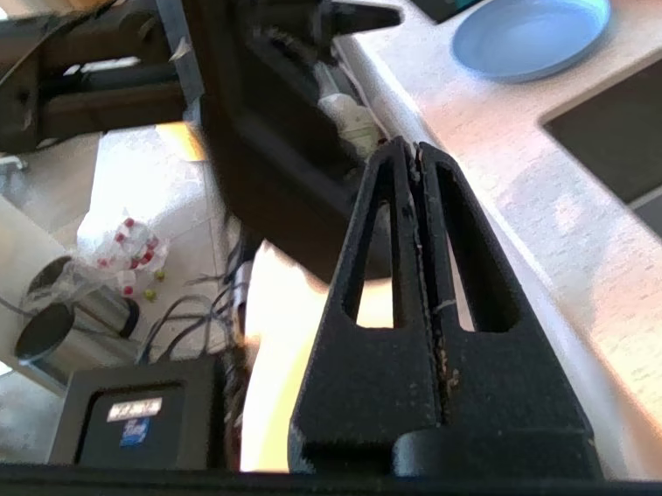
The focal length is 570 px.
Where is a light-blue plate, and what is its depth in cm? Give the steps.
Location: (529, 33)
Endpoints: (455, 58), (609, 7)
Size in the image = √((609 - 455)² + (58 - 7)²) = 162 px
True size ≈ 19.9 cm
Depth = focal length · true size / size in the image = 570 · 19.9 / 162 = 70.0 cm
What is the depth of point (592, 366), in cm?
45.6
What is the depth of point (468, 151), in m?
0.65
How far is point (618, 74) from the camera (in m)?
0.65
